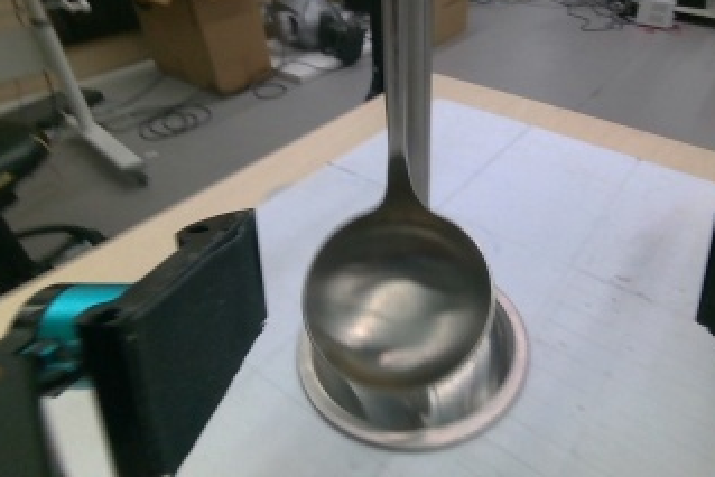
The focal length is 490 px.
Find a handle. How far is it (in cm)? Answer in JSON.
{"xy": [402, 113], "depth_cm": 21.1}
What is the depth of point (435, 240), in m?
0.19
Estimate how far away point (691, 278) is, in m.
0.37
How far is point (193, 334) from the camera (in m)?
0.07
